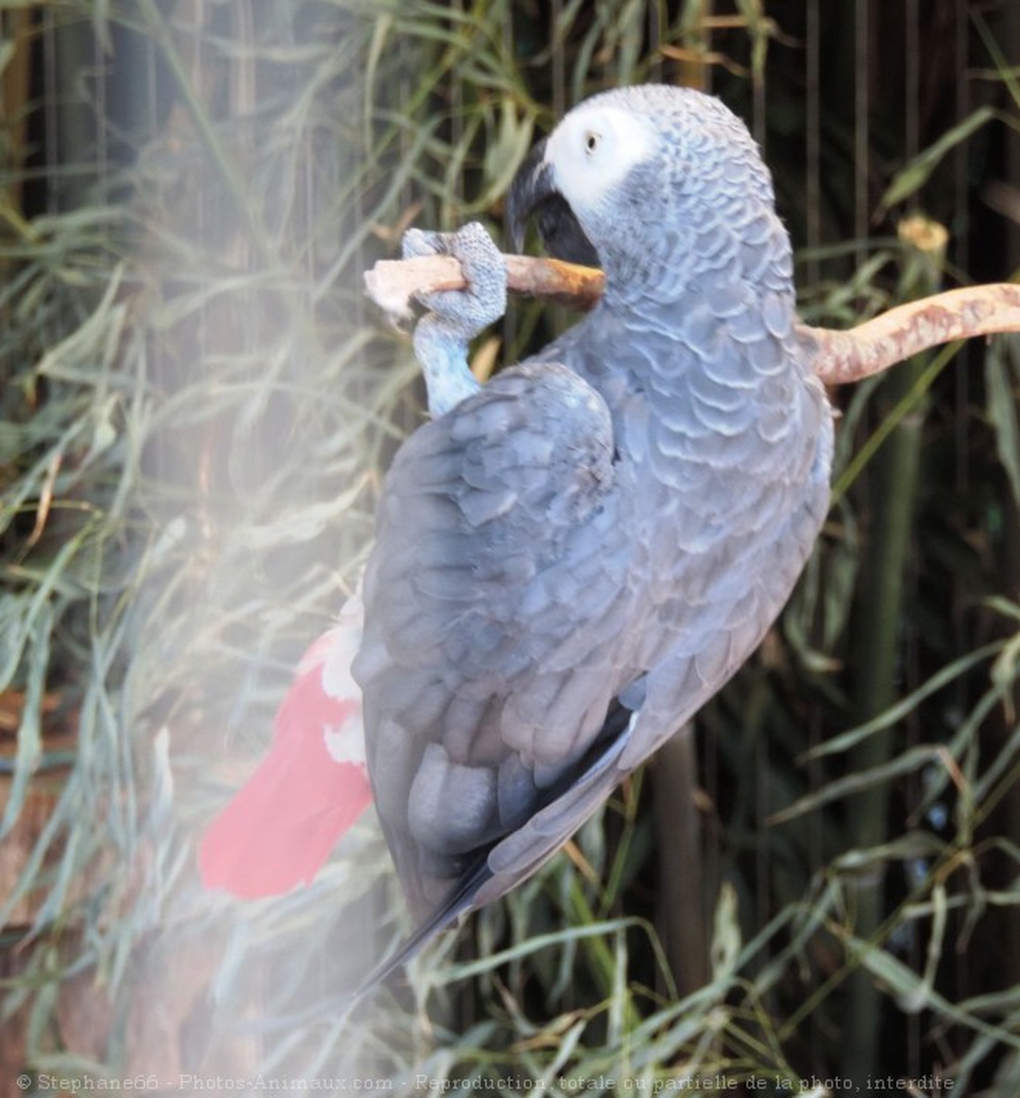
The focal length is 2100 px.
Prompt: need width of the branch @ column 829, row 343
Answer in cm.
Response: Approximately 1.6 cm.

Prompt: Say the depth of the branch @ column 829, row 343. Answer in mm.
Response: The depth is 616 mm.

